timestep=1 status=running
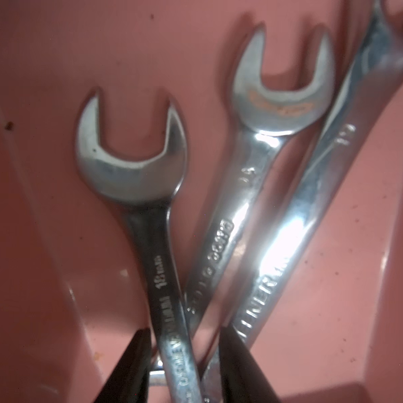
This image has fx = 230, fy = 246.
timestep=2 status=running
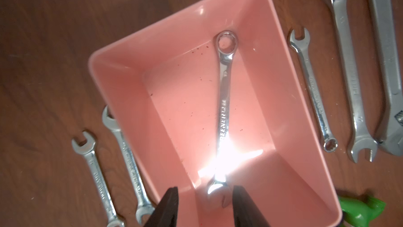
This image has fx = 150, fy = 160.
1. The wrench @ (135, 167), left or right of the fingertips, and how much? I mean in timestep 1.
0.7 inches to the left
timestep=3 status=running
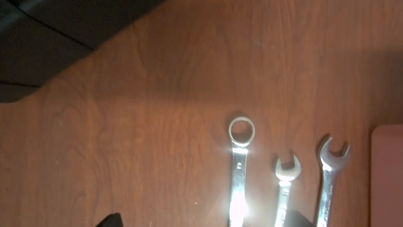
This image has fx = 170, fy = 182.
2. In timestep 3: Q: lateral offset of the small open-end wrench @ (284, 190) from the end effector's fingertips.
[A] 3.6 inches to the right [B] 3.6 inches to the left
A
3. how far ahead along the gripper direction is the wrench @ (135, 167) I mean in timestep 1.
0.3 inches
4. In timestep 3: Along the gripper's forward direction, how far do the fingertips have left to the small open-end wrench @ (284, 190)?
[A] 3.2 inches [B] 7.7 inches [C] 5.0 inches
A
